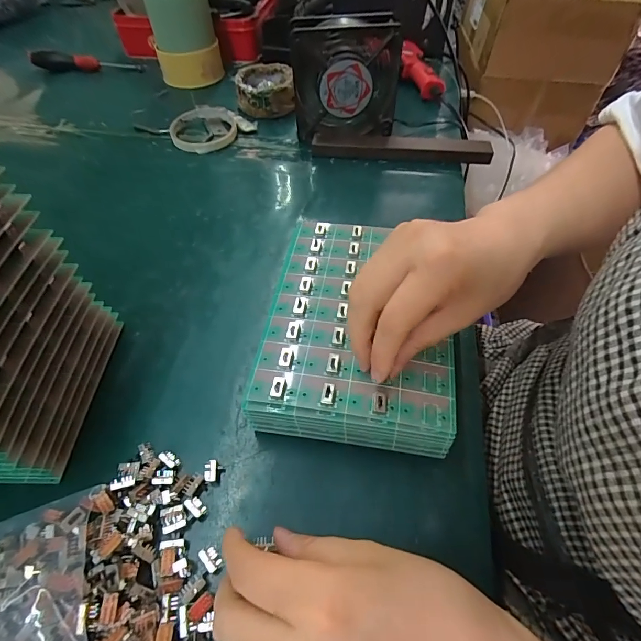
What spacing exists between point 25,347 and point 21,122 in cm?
47.4

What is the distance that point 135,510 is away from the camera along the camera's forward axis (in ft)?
0.718

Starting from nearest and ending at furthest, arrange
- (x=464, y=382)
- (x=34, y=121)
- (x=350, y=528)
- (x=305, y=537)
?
(x=305, y=537) → (x=350, y=528) → (x=464, y=382) → (x=34, y=121)

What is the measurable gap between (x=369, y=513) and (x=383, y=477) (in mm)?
24

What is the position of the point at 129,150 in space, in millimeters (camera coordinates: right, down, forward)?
(-241, -214, 478)

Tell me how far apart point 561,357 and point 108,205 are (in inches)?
18.35

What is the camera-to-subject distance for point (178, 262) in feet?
1.175

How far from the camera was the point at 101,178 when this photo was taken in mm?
438

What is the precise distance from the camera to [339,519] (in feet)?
0.746

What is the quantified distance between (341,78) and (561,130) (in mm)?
716

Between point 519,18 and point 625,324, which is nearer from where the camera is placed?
point 625,324

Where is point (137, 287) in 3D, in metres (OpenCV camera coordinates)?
(-0.163, -0.029, 0.339)

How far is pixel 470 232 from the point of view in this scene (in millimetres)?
204

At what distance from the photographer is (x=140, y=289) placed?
0.338m

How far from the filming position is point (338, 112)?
1.498 feet

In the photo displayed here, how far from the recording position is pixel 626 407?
6.23 inches

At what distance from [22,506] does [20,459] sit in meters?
0.030

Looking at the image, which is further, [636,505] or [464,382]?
[464,382]

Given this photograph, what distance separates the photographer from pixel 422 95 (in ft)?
1.759

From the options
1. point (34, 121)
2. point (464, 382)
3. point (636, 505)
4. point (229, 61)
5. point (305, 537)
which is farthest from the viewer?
point (229, 61)

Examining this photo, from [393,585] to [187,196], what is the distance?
398mm

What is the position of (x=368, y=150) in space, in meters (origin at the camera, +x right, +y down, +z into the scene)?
(0.057, -0.200, 0.447)

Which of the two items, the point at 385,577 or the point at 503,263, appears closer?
the point at 385,577
